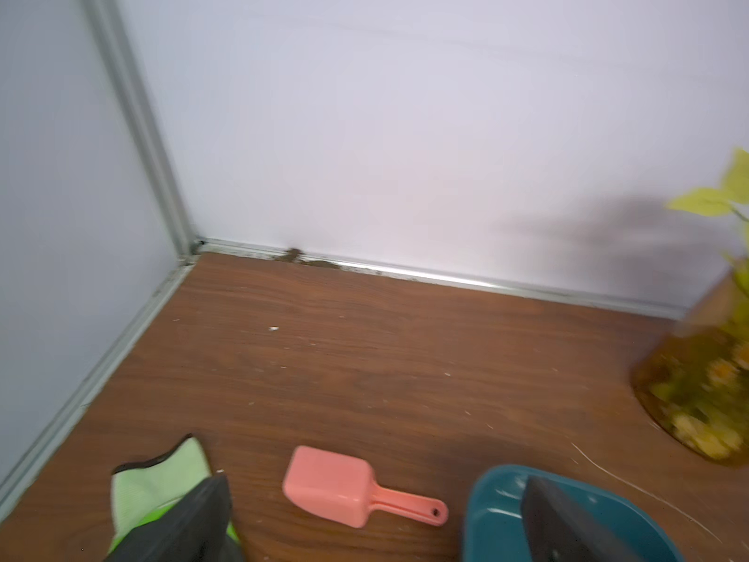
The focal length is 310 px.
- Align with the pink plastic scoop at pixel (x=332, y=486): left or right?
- To reach the pink plastic scoop at pixel (x=332, y=486), the hand has to go left.
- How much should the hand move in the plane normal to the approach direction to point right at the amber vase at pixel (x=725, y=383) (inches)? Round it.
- The sideways and vertical offset from the gripper's axis to the amber vase at pixel (x=725, y=383) is 15 in to the right and 5 in down.
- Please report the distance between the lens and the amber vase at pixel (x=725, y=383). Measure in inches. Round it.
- From the lens, the amber vase at pixel (x=725, y=383) is about 13 in away.
